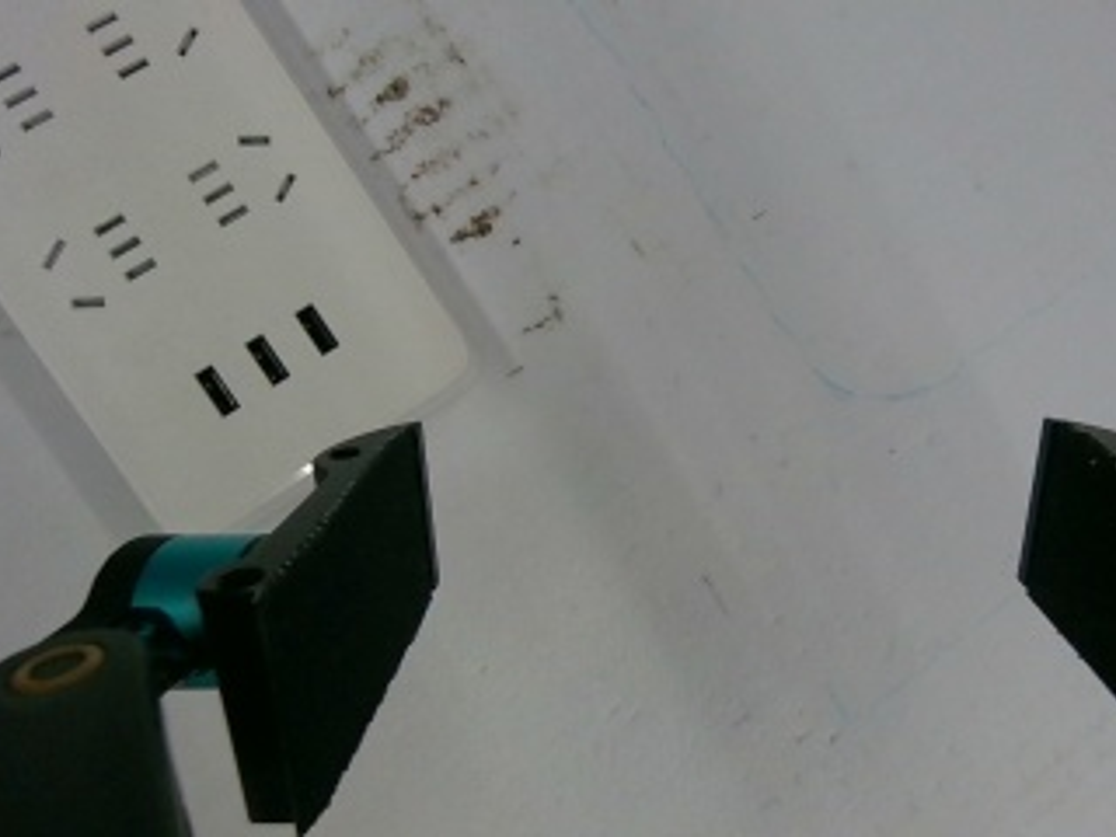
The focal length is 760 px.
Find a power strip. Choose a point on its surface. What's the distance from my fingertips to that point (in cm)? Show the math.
Where the fingertips would meet: at (707, 461), depth ≈ 11.2 cm
Power strip: at (134, 172), depth ≈ 18.2 cm
Forward = object depth - fingertip depth = 18.2 - 11.2 = 7.0 cm
Right of the fingertips ≈ -13.3 cm
Down from the fingertips ≈ -6.6 cm
Distance = √(forward² + right² + down²) = √(7.0² + (-13.3)² + (-6.6)²) = 16.4 cm
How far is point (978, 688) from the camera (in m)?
0.24
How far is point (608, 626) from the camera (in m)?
0.22
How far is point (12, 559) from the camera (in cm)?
20.2
